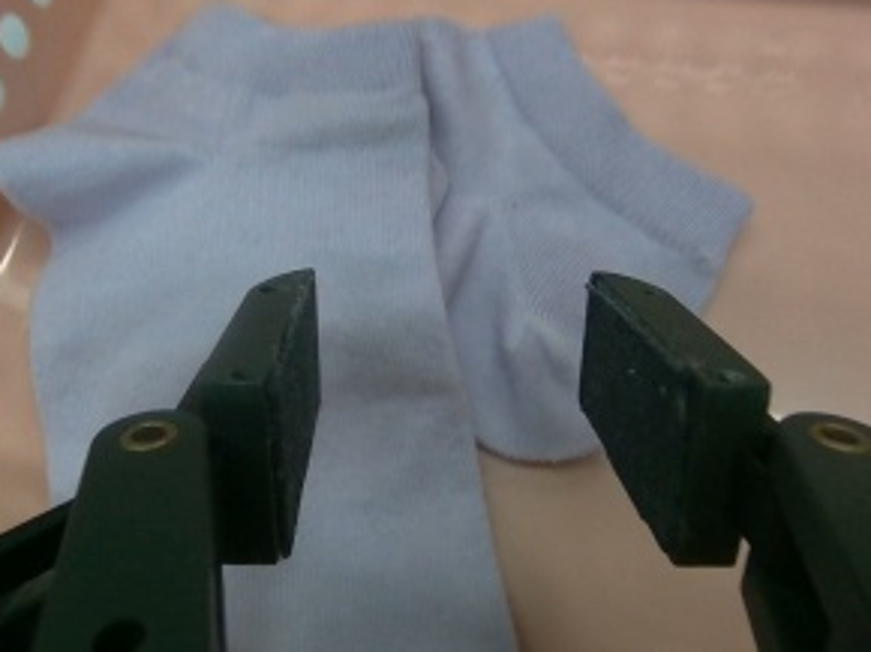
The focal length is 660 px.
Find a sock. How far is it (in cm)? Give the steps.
Position in the image: (572, 199)
Edges: (440, 244), (739, 222)
Size in the image = √((739 - 440)² + (244 - 222)²) = 300 px
True size ≈ 6.0 cm
Depth = focal length · true size / size in the image = 660 · 6.0 / 300 = 13.2 cm
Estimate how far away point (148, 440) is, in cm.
6.9
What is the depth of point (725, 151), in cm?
14.2
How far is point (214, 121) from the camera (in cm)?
14.0
